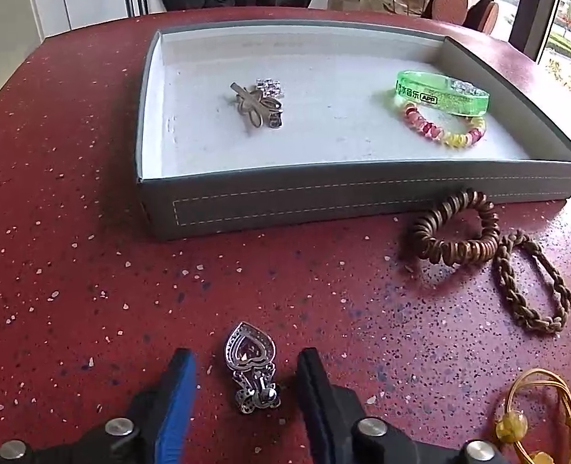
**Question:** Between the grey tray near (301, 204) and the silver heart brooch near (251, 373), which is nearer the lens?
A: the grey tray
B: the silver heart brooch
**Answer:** B

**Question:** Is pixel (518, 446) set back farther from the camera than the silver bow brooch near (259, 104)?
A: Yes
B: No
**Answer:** B

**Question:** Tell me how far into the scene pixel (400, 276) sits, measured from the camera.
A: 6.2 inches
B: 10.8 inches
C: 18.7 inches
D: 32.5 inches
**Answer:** A

